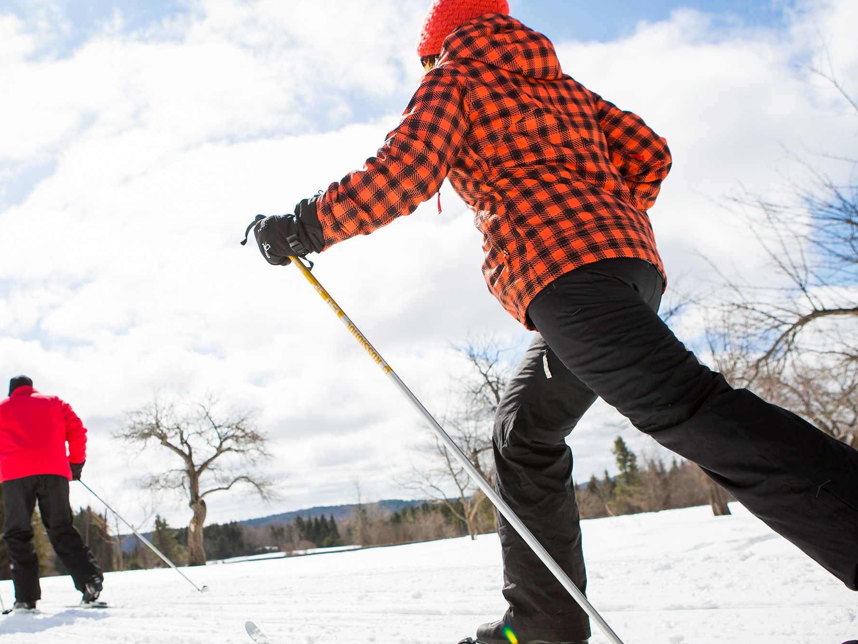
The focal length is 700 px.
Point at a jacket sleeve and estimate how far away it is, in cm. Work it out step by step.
Location: (400, 162)
Endpoints: (326, 246), (465, 87)
Size in pixels = sqrt((465 - 326)^2 + (246 - 87)^2) = 211 px
Actual size ≈ 44.9 cm
Depth = focal length * actual size / size in pixels = 700 * 44.9 / 211 = 149.0 cm
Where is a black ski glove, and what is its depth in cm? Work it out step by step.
Location: (289, 234)
Endpoints: (242, 243), (319, 222)
Size in pixels = sqrt((319 - 242)^2 + (243 - 222)^2) = 80 px
Actual size ≈ 18.1 cm
Depth = focal length * actual size / size in pixels = 700 * 18.1 / 80 = 158.4 cm
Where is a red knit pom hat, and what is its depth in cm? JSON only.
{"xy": [457, 13], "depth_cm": 167.5}
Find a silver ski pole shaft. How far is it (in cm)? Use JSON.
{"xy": [495, 497], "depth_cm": 146.1}
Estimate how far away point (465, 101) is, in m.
1.526
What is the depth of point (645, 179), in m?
1.723
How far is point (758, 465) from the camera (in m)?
1.180
